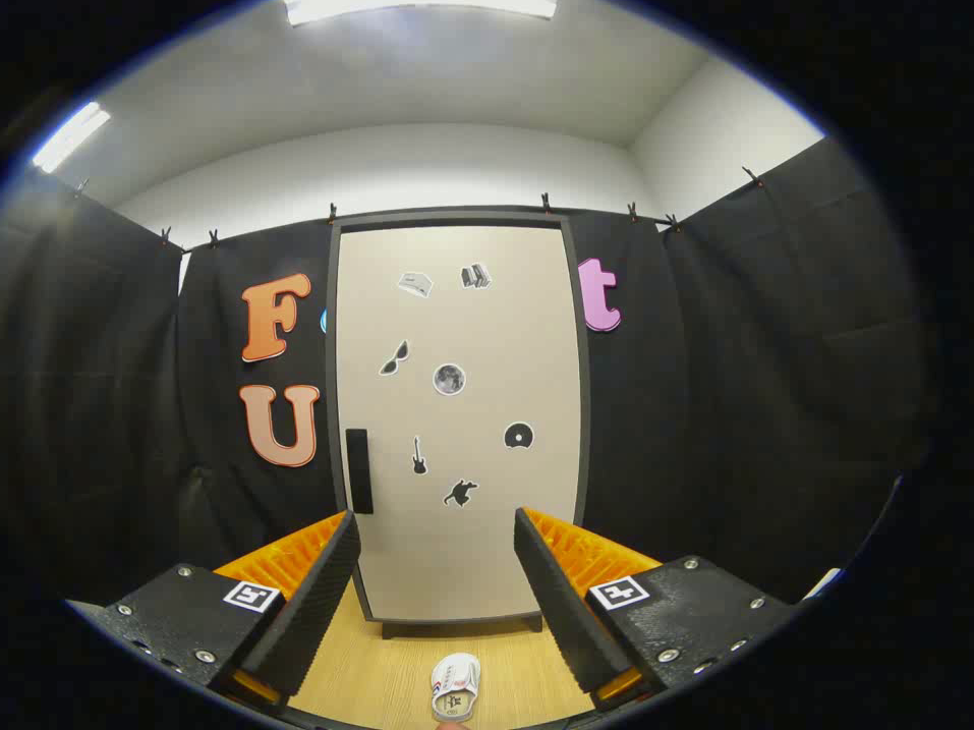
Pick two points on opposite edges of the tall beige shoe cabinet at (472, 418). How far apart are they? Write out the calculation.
Physical size ≈ 33.9 cm
Edges: (337, 421), (587, 417)
Size in the image = √((587 - 337)² + (421 - 417)²) = 250 px
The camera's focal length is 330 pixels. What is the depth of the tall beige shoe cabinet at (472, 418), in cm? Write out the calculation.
Depth = focal length × physical size / size in the image = 330 × 33.9 / 250 = 44.7 cm
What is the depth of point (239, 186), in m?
1.069
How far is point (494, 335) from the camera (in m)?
0.429
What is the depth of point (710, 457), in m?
0.844
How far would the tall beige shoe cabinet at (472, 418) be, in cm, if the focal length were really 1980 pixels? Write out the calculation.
Depth = focal length × physical size / size in the image = 1980 × 33.9 / 250 = 268.5 cm
